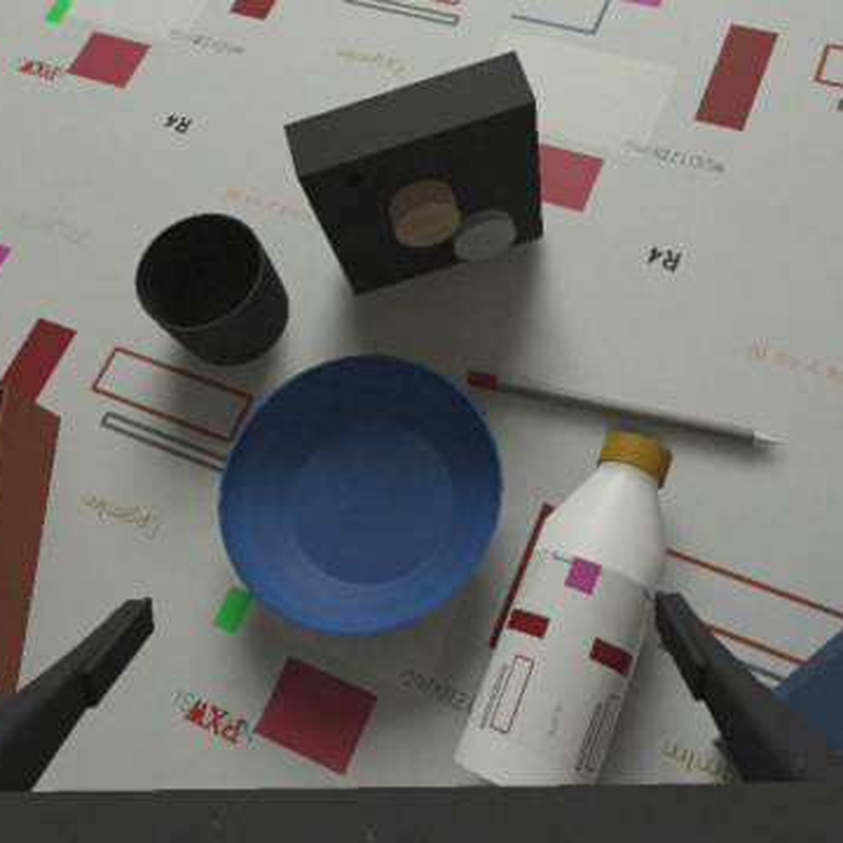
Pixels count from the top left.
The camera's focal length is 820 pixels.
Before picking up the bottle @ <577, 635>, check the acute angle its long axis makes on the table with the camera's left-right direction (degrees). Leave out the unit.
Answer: 67
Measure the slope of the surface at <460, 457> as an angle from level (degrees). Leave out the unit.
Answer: 35
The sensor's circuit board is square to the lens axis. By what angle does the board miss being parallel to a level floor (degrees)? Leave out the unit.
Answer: 23
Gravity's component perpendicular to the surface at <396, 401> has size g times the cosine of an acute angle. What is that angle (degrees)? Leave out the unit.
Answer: 37
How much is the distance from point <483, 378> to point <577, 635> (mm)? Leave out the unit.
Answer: 140
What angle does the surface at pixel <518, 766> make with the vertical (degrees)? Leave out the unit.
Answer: 88
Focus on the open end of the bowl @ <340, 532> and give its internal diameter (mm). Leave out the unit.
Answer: 125
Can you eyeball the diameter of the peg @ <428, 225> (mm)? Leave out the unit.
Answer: 30
